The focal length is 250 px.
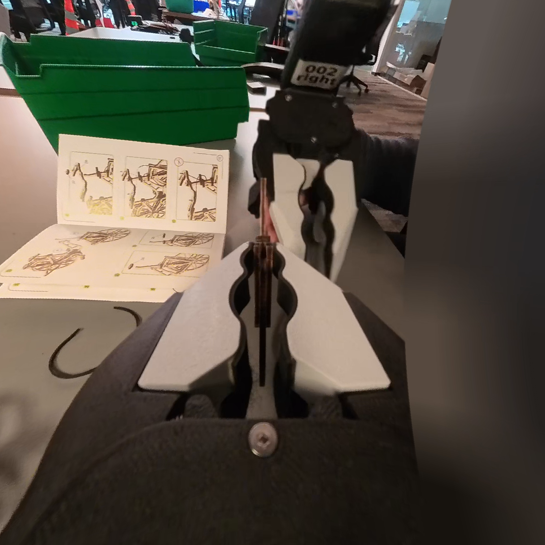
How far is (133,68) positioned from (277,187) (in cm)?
26.7

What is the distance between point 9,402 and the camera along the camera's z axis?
0.14 metres

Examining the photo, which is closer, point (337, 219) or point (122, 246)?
point (337, 219)

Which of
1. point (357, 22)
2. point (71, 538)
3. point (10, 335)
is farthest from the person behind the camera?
point (10, 335)

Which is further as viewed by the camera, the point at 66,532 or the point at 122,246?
the point at 122,246

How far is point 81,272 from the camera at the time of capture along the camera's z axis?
0.19m

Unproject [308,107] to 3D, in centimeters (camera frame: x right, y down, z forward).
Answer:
(2.9, -13.7, 20.6)

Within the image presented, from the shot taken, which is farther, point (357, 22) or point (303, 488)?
point (357, 22)

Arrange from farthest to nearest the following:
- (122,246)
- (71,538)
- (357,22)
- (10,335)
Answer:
(122,246)
(10,335)
(357,22)
(71,538)

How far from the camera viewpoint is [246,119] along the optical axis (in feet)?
1.38

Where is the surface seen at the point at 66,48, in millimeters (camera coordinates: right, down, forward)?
(-325, -352, 380)

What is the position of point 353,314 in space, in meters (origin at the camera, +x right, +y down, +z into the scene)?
(0.028, 0.014, 0.087)

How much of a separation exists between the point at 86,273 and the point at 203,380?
179 mm

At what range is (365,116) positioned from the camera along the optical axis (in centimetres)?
321.2

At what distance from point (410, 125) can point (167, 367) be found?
13.193 feet

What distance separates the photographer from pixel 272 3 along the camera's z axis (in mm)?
1615

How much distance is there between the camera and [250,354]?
0.18 meters

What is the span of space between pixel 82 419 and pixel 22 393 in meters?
0.14

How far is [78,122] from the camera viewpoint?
30.1 centimetres

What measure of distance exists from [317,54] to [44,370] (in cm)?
27.2

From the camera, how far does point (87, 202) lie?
24.1 centimetres

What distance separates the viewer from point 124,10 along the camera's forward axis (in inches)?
166.65

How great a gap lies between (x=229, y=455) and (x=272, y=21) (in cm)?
228.3
